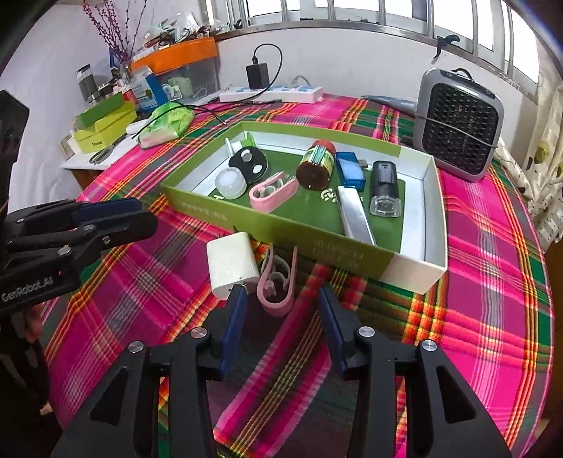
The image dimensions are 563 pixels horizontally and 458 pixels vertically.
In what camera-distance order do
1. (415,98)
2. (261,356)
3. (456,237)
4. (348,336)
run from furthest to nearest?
(415,98) → (456,237) → (261,356) → (348,336)

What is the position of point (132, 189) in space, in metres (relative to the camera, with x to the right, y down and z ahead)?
(-0.212, -0.068, 0.253)

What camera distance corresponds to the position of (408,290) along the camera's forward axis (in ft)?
0.423

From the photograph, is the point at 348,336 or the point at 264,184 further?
the point at 264,184

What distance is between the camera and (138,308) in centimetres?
13.9

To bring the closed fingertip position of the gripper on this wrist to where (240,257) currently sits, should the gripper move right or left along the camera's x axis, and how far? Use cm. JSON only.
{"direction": "left", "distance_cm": 2.7}

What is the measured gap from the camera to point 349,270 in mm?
143

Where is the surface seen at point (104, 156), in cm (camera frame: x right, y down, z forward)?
(-43.7, -19.9, 37.9)

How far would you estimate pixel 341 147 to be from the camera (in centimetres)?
22.3

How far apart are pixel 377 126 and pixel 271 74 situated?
44.6cm

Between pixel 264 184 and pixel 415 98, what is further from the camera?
pixel 415 98

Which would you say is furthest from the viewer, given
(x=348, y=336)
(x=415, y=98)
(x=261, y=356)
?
(x=415, y=98)

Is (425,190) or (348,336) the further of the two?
(425,190)

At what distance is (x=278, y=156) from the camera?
24.5 cm

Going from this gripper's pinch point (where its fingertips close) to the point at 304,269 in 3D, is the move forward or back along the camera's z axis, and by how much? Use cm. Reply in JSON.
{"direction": "forward", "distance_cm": 2.2}

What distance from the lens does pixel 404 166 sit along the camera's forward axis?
20.1 centimetres

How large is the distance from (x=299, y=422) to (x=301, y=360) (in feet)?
0.130

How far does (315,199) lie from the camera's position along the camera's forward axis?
193 mm

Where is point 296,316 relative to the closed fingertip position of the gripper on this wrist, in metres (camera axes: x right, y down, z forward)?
(0.010, 0.014, 0.002)

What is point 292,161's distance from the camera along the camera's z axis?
0.236m

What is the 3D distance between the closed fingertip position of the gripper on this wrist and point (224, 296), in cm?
3.9

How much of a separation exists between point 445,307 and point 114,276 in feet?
0.925

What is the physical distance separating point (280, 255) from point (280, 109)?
341 millimetres

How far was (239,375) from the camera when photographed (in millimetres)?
109

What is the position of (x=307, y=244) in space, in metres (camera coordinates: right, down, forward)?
(0.018, 0.005, 0.142)

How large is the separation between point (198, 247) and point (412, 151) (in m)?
0.230

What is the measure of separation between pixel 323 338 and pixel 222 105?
50.8 cm
